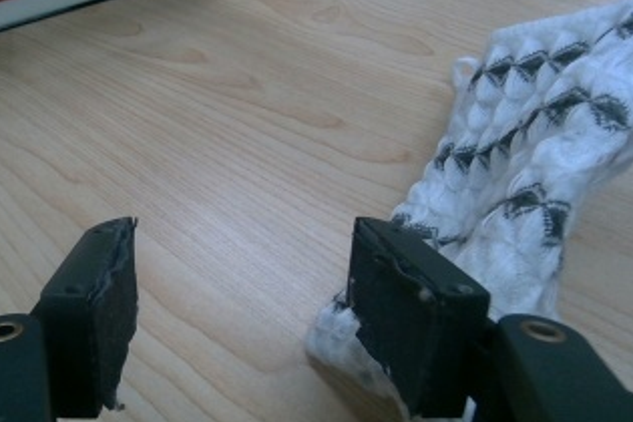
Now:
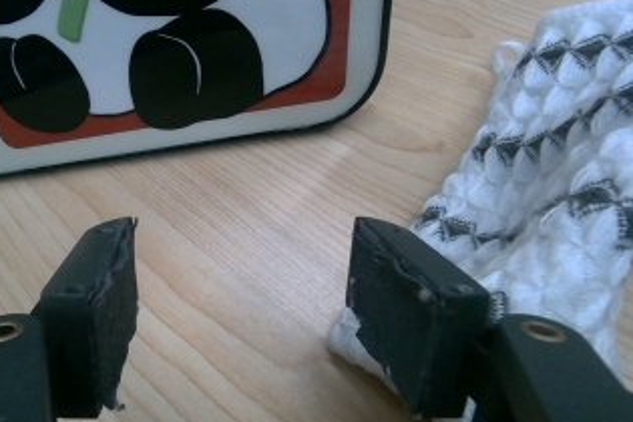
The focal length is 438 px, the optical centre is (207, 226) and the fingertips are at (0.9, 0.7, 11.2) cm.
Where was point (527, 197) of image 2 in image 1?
[480, 202]
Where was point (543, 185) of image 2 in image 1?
[492, 191]
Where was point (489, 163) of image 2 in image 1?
[448, 172]
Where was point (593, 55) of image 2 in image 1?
[534, 70]
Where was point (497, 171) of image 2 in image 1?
[456, 179]
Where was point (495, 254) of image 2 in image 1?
[453, 255]
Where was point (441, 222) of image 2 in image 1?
[406, 228]
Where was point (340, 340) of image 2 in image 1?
[318, 344]
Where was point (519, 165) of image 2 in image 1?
[474, 173]
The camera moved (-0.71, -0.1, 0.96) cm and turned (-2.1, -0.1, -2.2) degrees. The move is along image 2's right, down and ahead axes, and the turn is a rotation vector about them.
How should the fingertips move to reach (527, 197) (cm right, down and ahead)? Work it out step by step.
Same point in image 1: (480, 202)
Lens distortion: small
With the camera's turn undone = (480, 202) rotated by (2.1, 0.1, 2.2) degrees = (483, 196)
Parallax in x = 483 - 527 = -44 px
Pixels from centre = 483 - 207 = 276 px
Depth = (focal length × move right - pixels from centre × move ahead) / parallax = (438 × (-0.71) - 276 × 0.96) / (-44) = (-310.98 - 264.96) / (-44) = -575.94 / (-44) = 13.1 cm
Right of the camera = (x - centre x) × depth / focal length = (527 - 207) × 13.1 / 438 = 9.6 cm
Down from the camera = (y - centre y) × depth / focal length = (197 - 226) × 13.1 / 438 = -0.9 cm
Offset = (right, down, depth) - fingertips = (9.6, -0.9, 13.1) - (0.9, 0.7, 11.2) = (8.7, -1.6, 1.9) cm
Would closing now pinch that exact spot? no
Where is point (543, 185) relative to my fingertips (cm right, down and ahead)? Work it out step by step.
Same point in image 1: (492, 191)
Lens distortion: small
With the camera's turn undone = (492, 191) rotated by (2.1, 0.1, 2.2) degrees = (495, 186)
Parallax in x = 495 - 543 = -48 px
Pixels from centre = 495 - 207 = 288 px
Depth = (focal length × move right - pixels from centre × move ahead) / parallax = (438 × (-0.71) - 288 × 0.96) / (-48) = (-310.98 - 276.48) / (-48) = -587.46 / (-48) = 12.2 cm
Right of the camera ≈ 9.5 cm
Down from the camera ≈ -1.2 cm
Offset = (right, down, depth) - fingertips = (9.5, -1.2, 12.2) - (0.9, 0.7, 11.2) = (8.6, -1.9, 1.0) cm
Would closing now pinch that exact spot? no
